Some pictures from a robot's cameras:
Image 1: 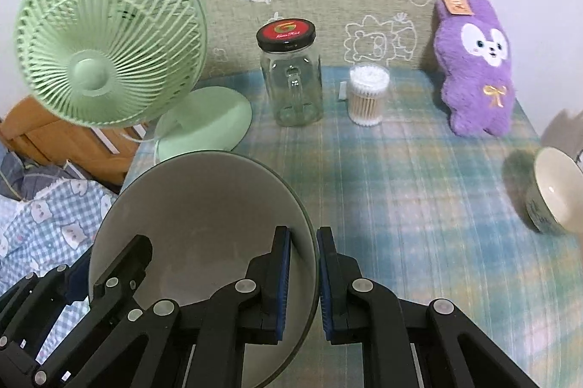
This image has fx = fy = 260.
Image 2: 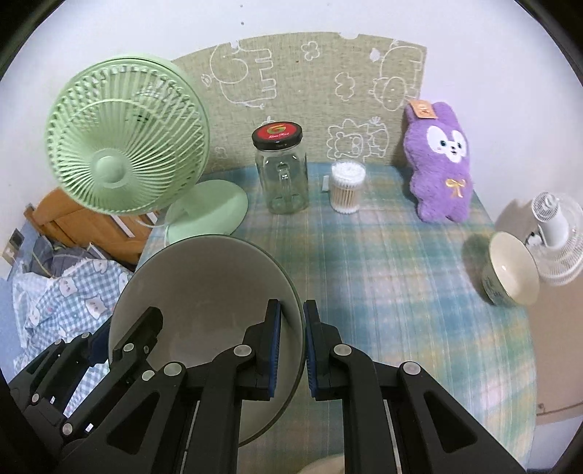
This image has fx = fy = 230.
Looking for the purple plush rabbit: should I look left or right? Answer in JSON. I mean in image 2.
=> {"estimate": "right"}
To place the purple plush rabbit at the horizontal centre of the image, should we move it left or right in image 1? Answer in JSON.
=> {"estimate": "left"}
